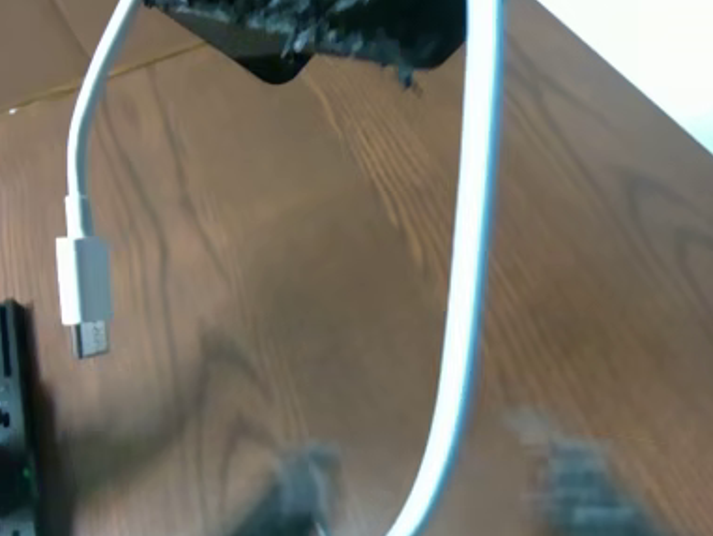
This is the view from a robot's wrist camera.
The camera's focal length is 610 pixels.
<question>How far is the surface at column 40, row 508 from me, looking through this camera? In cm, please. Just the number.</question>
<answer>52.5</answer>
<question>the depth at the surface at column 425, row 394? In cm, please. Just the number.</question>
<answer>53.5</answer>
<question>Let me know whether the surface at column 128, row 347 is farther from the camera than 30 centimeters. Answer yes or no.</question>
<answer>Yes</answer>
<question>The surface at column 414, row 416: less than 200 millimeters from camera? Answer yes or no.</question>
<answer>No</answer>
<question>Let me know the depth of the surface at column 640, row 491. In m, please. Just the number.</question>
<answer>0.451</answer>
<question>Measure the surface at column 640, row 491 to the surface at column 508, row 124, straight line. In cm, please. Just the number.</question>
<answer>44.1</answer>
